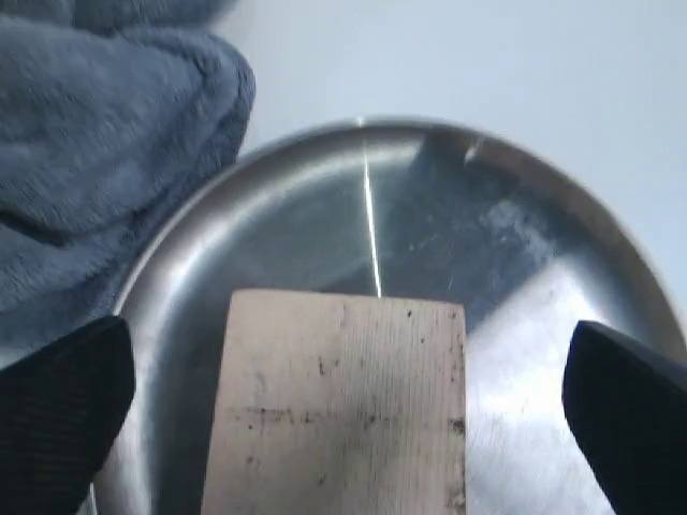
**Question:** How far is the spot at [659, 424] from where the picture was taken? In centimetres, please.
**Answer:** 7.6 cm.

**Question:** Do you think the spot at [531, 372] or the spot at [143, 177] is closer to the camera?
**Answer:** The spot at [531, 372].

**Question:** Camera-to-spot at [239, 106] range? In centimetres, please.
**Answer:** 25.2 cm.

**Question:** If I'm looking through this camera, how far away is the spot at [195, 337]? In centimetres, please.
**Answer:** 24.0 cm.

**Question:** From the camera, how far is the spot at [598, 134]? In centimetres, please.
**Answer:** 28.2 cm.

